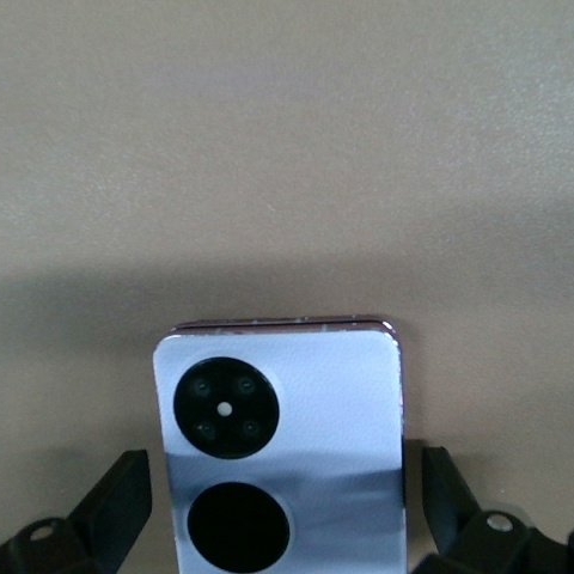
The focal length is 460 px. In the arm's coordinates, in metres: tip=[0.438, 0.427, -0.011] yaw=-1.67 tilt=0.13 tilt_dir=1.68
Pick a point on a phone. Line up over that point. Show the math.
Phone: pixel (280, 407)
Where the gripper would land: (286, 457)
Offset right in the image ≈ 0.005 m
Offset up in the image ≈ 0.033 m
Image right, in the arm's axes = (cos(yaw), sin(yaw)) = (cos(-1.67), sin(-1.67)) = (-0.099, -0.995)
Image up, in the arm's axes = (-sin(yaw), cos(yaw)) = (0.995, -0.099)
Move = offset right × image right + offset up × image up = 0.005 × (-0.099, -0.995) + 0.033 × (0.995, -0.099) = (0.032, -0.008) m
New position = tip + move = (0.438, 0.427) + (0.032, -0.008) = (0.470, 0.419) m
Length of the move = √(0.032² + (-0.008)²) = 0.033 m
Lined up before moving (within 0.02 m)? 0.033 ≥ 0.02, so no
